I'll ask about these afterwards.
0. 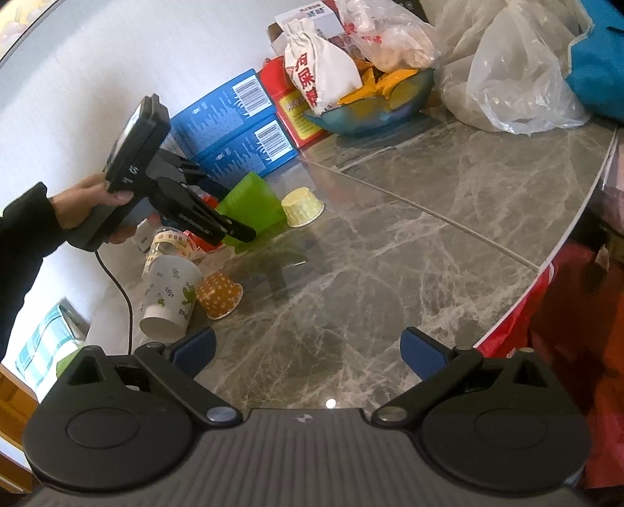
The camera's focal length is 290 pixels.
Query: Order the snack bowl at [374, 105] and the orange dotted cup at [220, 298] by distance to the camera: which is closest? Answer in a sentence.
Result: The orange dotted cup is nearer the lens.
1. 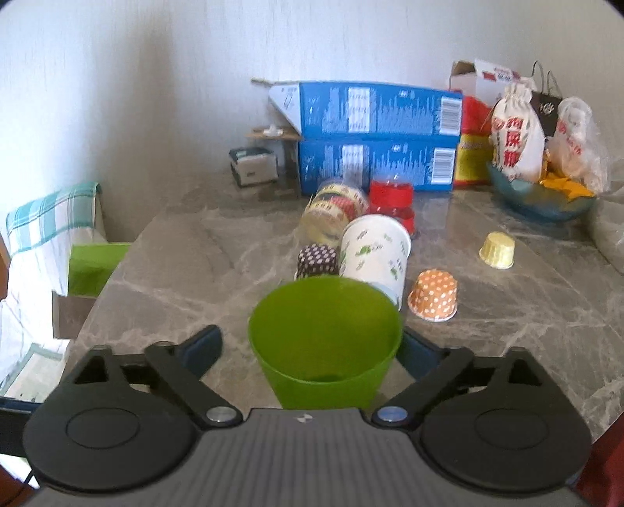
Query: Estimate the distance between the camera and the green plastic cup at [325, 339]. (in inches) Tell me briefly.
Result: Maybe 6.4 inches.
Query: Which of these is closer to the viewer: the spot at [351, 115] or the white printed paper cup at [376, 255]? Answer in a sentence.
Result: The closer one is the white printed paper cup at [376, 255].
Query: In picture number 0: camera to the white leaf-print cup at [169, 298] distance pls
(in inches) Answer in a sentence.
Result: That's 10.8 inches.
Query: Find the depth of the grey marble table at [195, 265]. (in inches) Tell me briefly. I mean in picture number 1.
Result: 13.6 inches.
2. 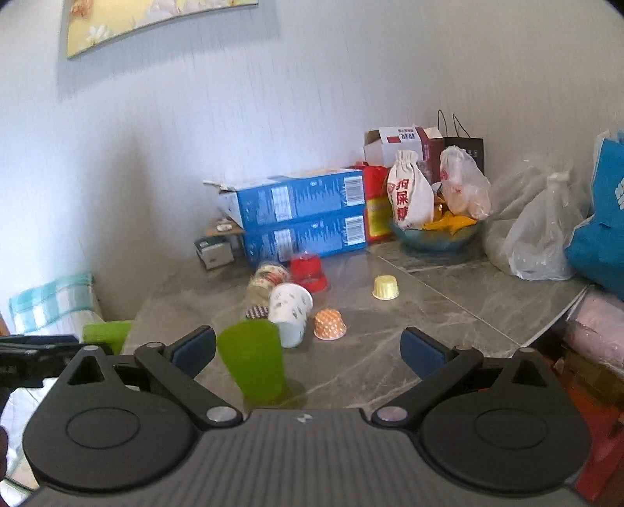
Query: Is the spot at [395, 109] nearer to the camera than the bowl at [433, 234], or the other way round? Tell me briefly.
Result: Looks like the bowl at [433, 234].
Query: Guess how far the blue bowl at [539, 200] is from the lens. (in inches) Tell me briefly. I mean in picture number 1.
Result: Estimated at 14.4 inches.
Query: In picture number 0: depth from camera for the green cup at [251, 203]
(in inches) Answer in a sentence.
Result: It's 13.2 inches away.
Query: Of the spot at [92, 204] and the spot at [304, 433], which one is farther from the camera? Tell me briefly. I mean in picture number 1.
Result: Farther: the spot at [92, 204]
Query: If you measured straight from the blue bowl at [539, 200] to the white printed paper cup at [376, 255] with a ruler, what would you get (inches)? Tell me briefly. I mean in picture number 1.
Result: About 14.4 inches apart.
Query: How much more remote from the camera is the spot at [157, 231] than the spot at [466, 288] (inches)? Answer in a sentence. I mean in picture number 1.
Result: My estimate is 6.5 inches.
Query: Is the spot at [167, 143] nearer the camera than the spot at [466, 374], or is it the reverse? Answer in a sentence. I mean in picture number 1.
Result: The spot at [466, 374] is closer.
